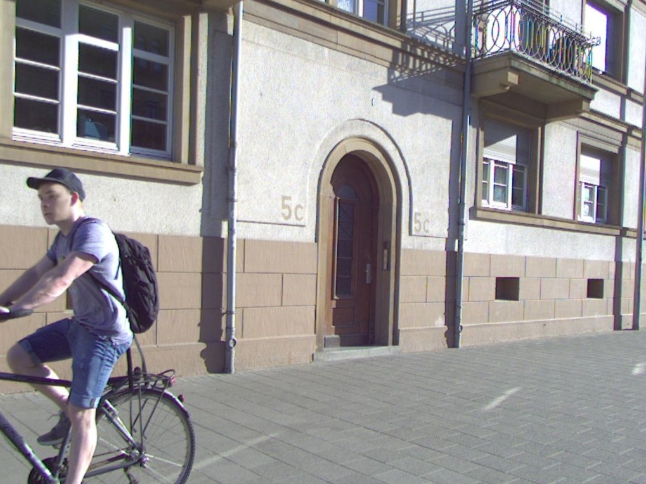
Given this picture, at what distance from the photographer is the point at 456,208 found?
10759mm

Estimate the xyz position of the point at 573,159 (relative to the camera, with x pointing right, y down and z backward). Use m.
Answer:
(5.20, -1.63, -13.49)

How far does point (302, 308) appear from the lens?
8.45 metres

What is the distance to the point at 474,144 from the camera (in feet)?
36.5

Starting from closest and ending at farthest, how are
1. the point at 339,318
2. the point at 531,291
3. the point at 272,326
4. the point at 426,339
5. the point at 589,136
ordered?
1. the point at 272,326
2. the point at 339,318
3. the point at 426,339
4. the point at 531,291
5. the point at 589,136

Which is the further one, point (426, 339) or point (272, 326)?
point (426, 339)

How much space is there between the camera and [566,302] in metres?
13.4

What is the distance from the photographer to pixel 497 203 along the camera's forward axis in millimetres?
12034

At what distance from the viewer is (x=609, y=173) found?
49.2ft

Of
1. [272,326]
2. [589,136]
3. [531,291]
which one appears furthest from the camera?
[589,136]

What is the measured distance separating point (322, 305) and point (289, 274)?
733mm

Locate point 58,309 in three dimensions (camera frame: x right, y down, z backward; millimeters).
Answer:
(-1208, 295, -2803)

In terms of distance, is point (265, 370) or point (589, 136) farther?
point (589, 136)

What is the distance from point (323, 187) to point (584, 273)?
301 inches

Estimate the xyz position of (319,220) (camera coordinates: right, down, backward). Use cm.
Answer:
(-5, -27, -871)

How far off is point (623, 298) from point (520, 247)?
4606 mm

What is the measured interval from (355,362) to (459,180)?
3.92 meters

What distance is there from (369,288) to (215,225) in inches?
124

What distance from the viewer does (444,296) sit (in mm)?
10546

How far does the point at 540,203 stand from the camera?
499 inches

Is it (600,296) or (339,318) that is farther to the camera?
(600,296)

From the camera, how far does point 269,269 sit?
8.08m

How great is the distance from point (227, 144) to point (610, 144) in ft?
34.1
